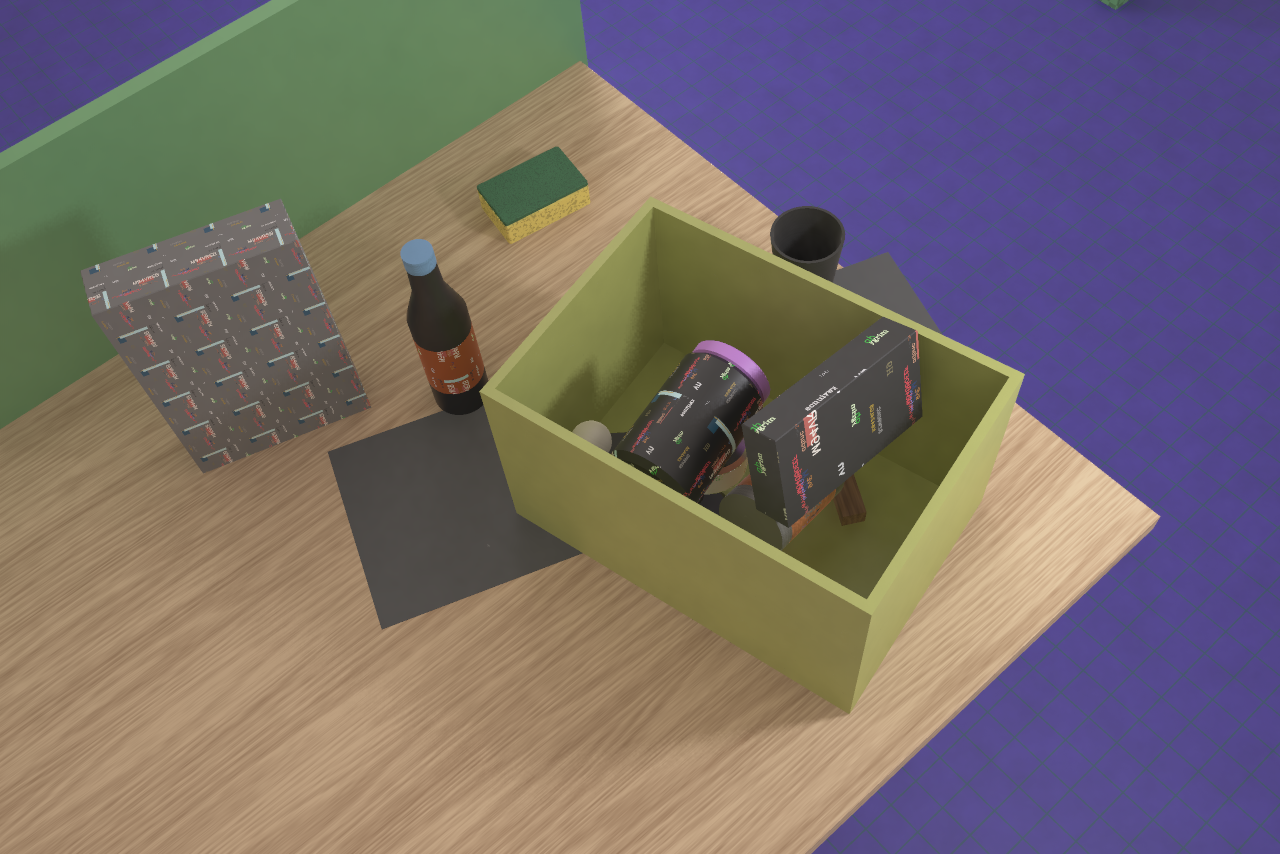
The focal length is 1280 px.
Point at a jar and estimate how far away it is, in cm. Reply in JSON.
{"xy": [696, 419], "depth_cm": 109.5}
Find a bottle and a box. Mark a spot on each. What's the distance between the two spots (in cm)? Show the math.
Bottle: pixel (442, 333), depth ≈ 122.8 cm
Box: pixel (833, 420), depth ≈ 105.1 cm
Offset across the image ≈ 35.9 cm
Depth offset = 122.8 - 105.1 = 17.7 cm
Total distance = √(offset across the image² + depth offset²) = √(35.9² + 17.7²) = 40.0 cm
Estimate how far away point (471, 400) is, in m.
1.330
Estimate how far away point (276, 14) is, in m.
1.273
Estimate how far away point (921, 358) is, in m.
1.121
